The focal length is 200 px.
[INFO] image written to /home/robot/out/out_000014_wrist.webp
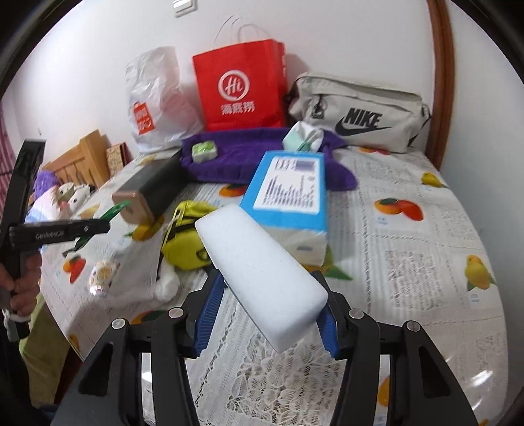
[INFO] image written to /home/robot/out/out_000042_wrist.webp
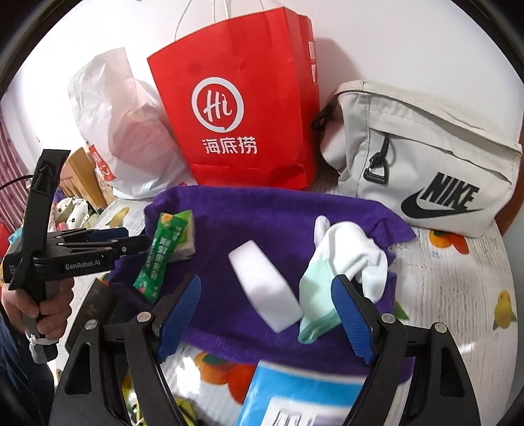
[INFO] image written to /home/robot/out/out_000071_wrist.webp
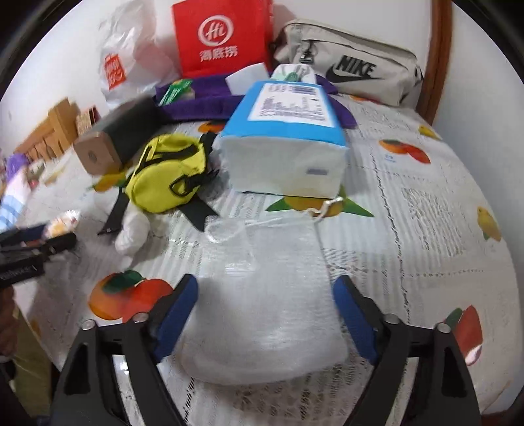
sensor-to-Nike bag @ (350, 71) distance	32.2 cm
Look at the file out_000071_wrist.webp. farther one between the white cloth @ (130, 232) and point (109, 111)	point (109, 111)
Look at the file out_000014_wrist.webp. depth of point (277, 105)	44.6 cm
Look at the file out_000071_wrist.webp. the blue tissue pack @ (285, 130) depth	12.6 cm
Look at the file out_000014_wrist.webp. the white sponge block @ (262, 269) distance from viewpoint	9.5 cm
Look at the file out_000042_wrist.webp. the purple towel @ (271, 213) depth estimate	28.8 cm
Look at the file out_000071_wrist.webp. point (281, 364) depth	8.8 cm
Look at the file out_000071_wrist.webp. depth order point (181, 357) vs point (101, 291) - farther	point (101, 291)
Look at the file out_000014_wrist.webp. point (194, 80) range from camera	52.2 cm
